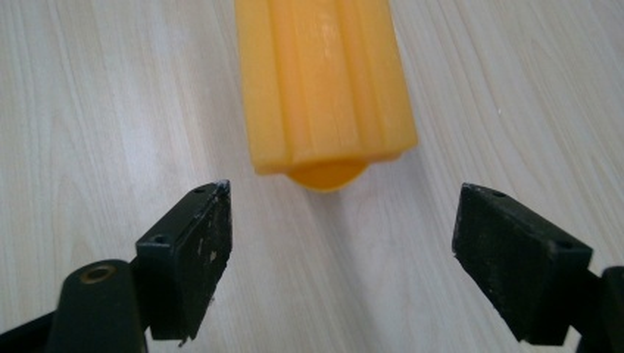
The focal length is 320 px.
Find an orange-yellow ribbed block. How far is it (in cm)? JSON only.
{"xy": [328, 111], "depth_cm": 13.5}
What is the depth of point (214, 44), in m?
0.226
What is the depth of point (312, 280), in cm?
20.3
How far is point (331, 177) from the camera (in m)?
0.153
